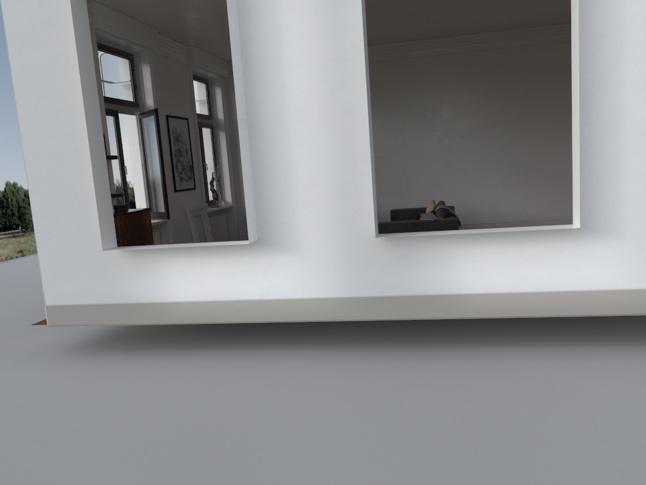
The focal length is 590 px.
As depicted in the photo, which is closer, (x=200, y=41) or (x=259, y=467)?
(x=259, y=467)

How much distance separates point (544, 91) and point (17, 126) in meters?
10.3

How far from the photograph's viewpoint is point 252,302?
6367 mm

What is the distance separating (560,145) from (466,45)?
2766mm

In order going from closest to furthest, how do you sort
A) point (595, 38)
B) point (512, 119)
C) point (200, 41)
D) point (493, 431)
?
1. point (493, 431)
2. point (595, 38)
3. point (200, 41)
4. point (512, 119)

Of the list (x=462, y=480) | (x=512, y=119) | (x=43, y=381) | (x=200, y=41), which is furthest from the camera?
(x=512, y=119)

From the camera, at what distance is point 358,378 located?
555 centimetres

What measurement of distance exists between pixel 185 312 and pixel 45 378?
1593 millimetres

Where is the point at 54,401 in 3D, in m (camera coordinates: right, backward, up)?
(-2.53, -5.54, -1.49)

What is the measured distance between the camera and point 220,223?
1280 cm

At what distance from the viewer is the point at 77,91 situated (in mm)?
6413

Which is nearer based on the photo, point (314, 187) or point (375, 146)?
point (314, 187)

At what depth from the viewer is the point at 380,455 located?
4.06 meters

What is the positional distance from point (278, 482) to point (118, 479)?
1124mm

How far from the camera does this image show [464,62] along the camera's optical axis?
12127 millimetres

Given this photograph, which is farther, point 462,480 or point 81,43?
point 81,43

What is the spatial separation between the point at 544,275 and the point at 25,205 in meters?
9.86

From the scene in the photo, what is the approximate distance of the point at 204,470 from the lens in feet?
13.2

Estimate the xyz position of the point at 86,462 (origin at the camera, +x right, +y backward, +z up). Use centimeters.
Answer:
(-172, -426, -160)

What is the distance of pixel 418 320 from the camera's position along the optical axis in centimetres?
742

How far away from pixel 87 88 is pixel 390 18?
584cm

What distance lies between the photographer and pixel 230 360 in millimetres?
6359

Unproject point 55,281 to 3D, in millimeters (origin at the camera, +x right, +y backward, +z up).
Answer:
(-3077, -6795, -454)
